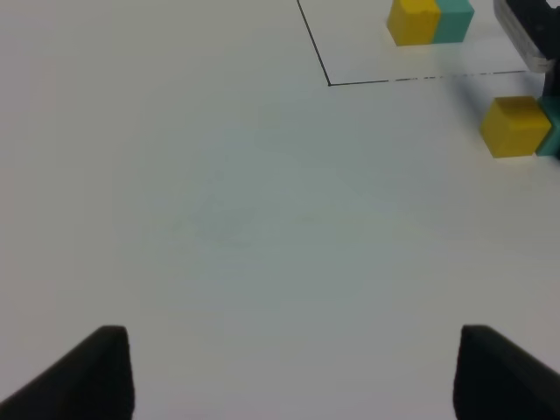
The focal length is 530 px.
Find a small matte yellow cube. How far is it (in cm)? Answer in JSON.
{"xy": [516, 126], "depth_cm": 44.9}
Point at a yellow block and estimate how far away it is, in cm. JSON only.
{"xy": [413, 21], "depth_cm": 54.3}
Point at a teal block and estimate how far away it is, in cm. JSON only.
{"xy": [453, 19], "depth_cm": 54.9}
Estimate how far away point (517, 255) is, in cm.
40.9
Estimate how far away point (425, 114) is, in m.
0.499
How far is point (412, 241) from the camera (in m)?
0.410
